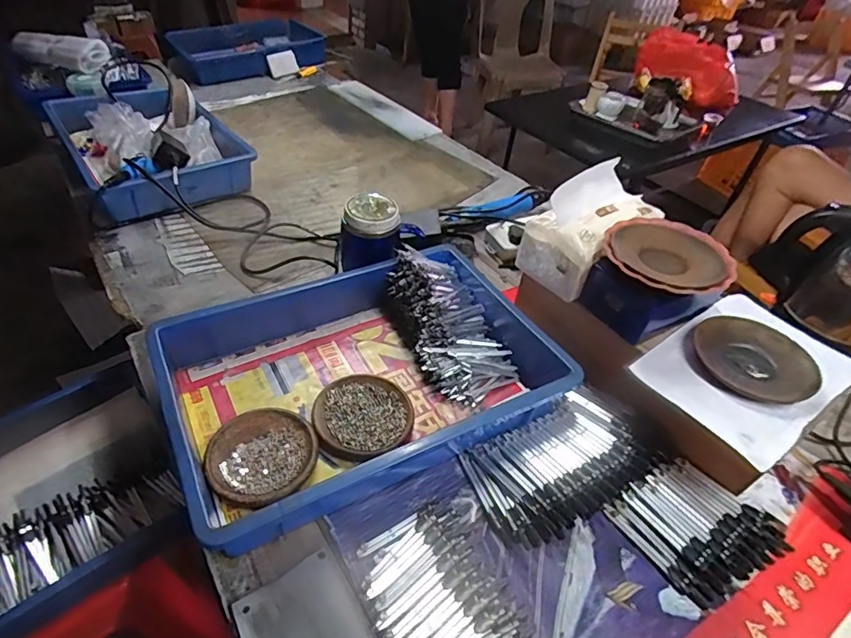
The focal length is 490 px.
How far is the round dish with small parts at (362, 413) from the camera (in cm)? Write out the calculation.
Edge pixels: (310, 418), (415, 418)
Physical span: about 12.3 cm
Span in the image = 415 - 310 = 105 px
Depth = focal length * physical span / span in the image = 490 * 12.3 / 105 = 57.4 cm
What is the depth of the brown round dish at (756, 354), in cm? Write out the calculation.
Edge pixels: (692, 330), (817, 393)
Physical span: about 15.5 cm
Span in the image = sqrt((817 - 692)^2 + (393 - 330)^2) = 140 px
Depth = focal length * physical span / span in the image = 490 * 15.5 / 140 = 54.2 cm
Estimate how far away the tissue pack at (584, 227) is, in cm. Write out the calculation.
Edge pixels: (515, 259), (617, 163)
Physical span: about 17.7 cm
Span in the image = sqrt((617 - 515)^2 + (259 - 163)^2) = 140 px
Depth = focal length * physical span / span in the image = 490 * 17.7 / 140 = 62.0 cm
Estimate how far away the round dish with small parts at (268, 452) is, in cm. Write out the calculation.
Edge pixels: (202, 459), (317, 458)
Physical span: about 12.5 cm
Span in the image = sqrt((317 - 202)^2 + (459 - 458)^2) = 115 px
Depth = focal length * physical span / span in the image = 490 * 12.5 / 115 = 53.3 cm
